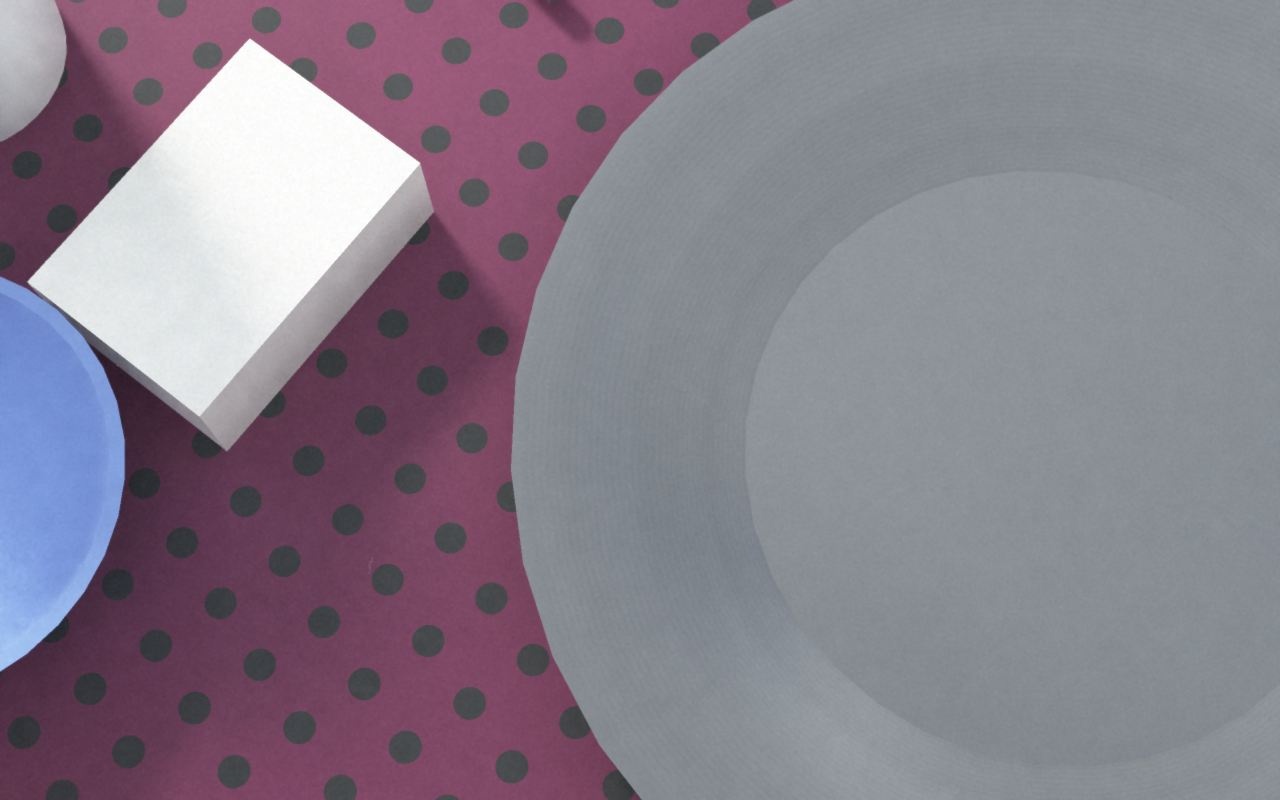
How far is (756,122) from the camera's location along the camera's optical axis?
42.0 centimetres

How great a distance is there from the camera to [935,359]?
16.30 inches

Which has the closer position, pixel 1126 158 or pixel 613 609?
pixel 613 609

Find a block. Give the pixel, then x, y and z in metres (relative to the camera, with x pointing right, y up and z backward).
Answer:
[237,243], at (-0.081, 0.032, -0.399)

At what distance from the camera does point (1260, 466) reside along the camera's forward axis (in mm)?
407

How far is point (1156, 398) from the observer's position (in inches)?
16.18

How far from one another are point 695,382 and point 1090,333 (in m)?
0.084

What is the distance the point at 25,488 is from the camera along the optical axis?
408mm

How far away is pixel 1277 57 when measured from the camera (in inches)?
16.58

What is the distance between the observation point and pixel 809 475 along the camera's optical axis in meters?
0.407

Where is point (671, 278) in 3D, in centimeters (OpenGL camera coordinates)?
(0.7, 2.5, -41.2)

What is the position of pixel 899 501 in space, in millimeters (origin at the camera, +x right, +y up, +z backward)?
(53, -21, -405)

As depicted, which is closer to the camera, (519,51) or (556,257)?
(556,257)

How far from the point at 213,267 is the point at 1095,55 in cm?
19.2

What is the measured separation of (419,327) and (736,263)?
0.226 feet

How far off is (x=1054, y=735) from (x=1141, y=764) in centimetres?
1.8

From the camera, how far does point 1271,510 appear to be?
0.404 meters

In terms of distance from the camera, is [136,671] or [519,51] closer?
[136,671]
